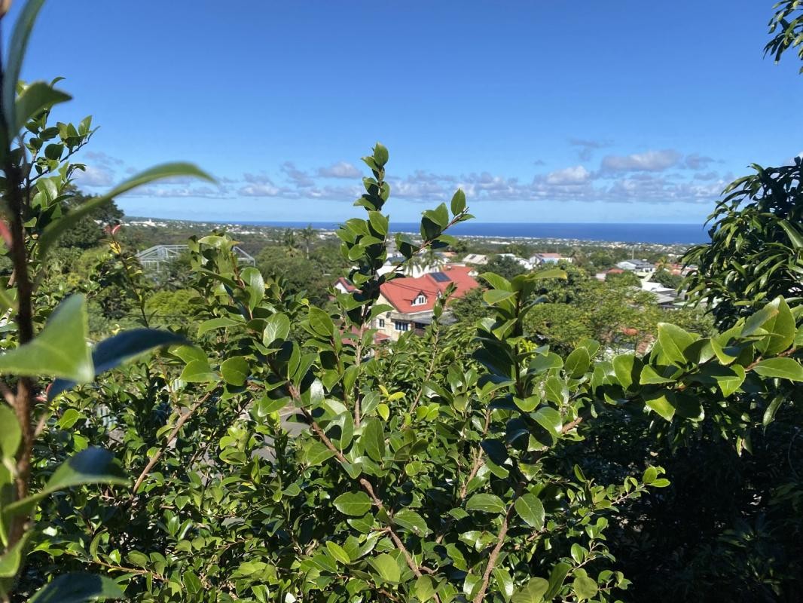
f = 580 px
- Checking: how far is the surface at <223, 498> from the brown branch at <364, 486>?
- approximately 302 mm
- Find the distance between the twig at <166, 444> and the camera.
- approximately 1148 mm
- How far off is the surface at <719, 359> from whoever took this picture?
- approximately 968 mm
- How distant is the surface at <47, 206> from the twig at <166, 444>?
- approximately 512 mm
- I wonder if the surface at <777, 445> is further away from the camera than the surface at <223, 498>. True or false?
- true
